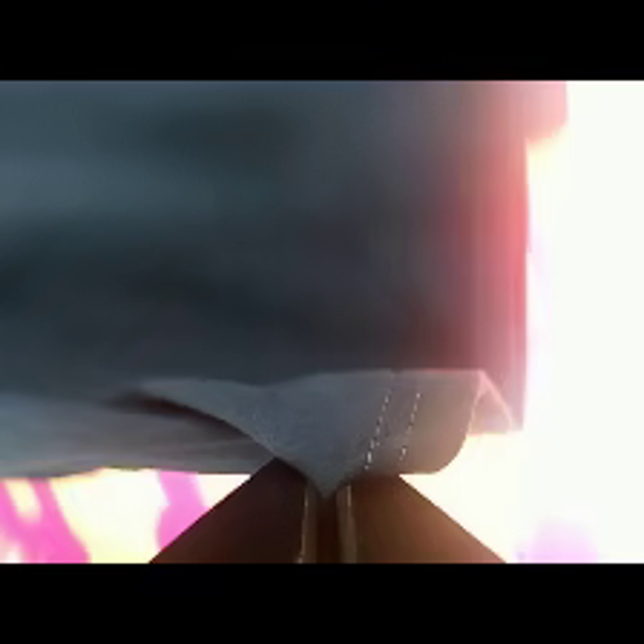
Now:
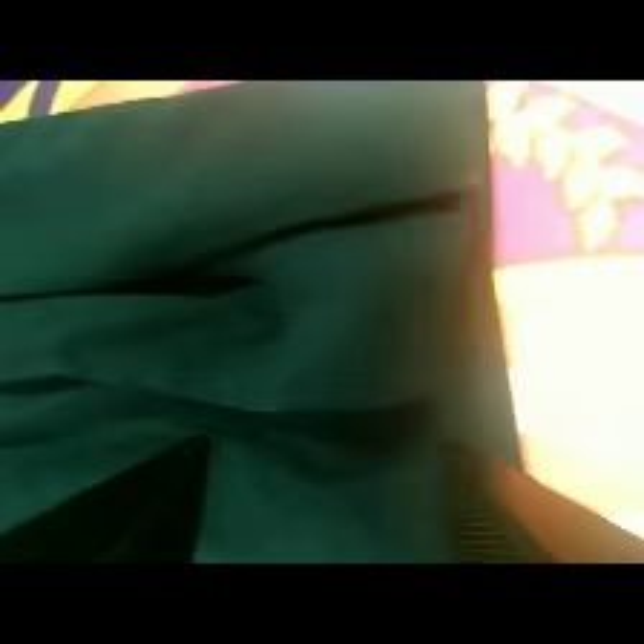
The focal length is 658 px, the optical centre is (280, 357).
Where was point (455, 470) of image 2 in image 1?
on the gripper
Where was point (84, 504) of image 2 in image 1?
on the gripper
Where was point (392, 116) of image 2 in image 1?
out of view
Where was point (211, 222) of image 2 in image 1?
out of view
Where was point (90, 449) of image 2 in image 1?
out of view
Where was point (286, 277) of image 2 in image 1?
out of view
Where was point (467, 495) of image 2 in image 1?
on the gripper
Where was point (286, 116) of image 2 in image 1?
out of view
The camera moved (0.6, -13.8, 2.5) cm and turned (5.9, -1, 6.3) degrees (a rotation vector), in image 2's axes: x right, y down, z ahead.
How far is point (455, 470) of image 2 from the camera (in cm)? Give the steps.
In image 1: it moves with the camera, so can't triangulate
Depth ≈ 15.0 cm
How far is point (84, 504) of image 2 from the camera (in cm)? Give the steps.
In image 1: it moves with the camera, so can't triangulate
Depth ≈ 11.9 cm
